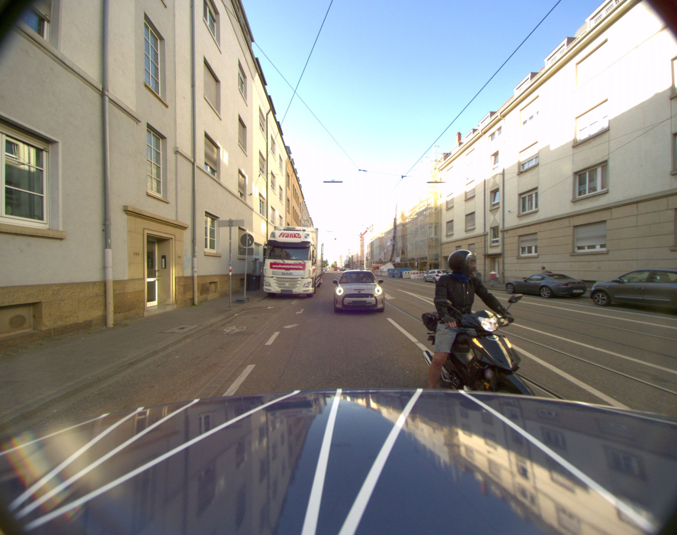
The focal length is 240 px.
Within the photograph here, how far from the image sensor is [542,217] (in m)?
16.5

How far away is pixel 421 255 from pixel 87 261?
108ft

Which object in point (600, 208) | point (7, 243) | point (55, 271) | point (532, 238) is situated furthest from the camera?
point (532, 238)

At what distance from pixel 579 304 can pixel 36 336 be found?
57.0 ft

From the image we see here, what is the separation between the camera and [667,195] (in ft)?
33.7

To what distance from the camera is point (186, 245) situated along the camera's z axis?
8832 millimetres

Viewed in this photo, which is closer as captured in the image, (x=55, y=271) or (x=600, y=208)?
(x=55, y=271)

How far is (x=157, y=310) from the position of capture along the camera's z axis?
772 cm

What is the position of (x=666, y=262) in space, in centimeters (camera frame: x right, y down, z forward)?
(1429, -32, 1040)

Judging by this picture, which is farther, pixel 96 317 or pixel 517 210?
pixel 517 210

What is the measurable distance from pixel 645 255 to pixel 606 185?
4296 mm

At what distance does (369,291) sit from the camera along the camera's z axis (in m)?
7.78

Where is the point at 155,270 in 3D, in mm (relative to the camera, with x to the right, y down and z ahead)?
(-6035, 5, 7790)

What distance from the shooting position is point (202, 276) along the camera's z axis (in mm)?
9884

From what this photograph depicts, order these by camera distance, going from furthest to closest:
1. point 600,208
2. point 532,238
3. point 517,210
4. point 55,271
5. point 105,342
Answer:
point 517,210
point 532,238
point 600,208
point 105,342
point 55,271

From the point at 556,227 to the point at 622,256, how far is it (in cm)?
402

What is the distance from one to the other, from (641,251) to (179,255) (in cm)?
2009

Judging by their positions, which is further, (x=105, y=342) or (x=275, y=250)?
(x=275, y=250)

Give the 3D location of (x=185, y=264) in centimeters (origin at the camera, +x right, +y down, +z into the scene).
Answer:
(-565, -22, 868)

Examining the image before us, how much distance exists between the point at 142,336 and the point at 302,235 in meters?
7.64

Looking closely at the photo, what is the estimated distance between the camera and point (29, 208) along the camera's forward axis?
15.0ft

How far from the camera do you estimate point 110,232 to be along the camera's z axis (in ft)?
18.9

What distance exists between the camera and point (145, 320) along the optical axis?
6749 mm
